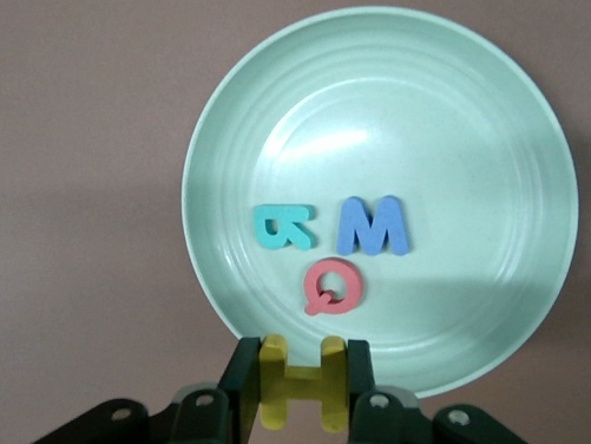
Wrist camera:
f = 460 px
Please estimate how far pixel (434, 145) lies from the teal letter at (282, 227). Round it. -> 9 centimeters
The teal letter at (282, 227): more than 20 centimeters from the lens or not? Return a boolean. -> true
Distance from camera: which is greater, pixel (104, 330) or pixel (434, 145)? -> pixel (104, 330)
